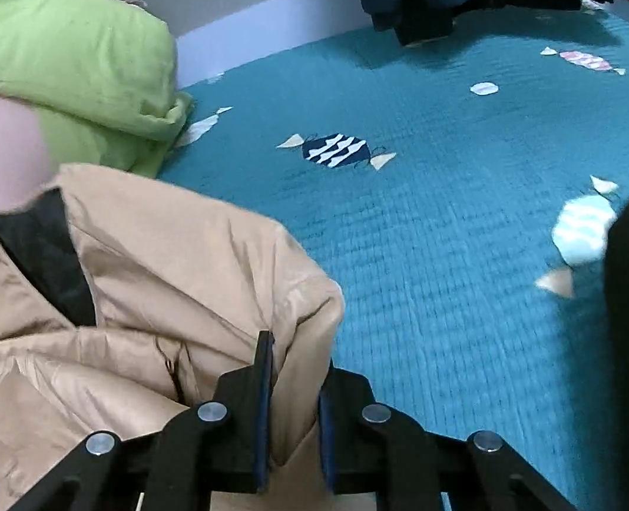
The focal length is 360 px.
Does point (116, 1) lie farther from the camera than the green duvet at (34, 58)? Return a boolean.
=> True
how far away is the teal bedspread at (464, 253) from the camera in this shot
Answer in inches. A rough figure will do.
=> Depth: 13 in.
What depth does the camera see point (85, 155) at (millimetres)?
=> About 431 mm from the camera.
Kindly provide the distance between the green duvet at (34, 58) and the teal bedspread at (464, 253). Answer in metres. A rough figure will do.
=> Straight line: 0.61 m.
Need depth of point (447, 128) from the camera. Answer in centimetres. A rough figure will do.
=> 46 cm.
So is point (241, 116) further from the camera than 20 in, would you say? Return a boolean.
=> True
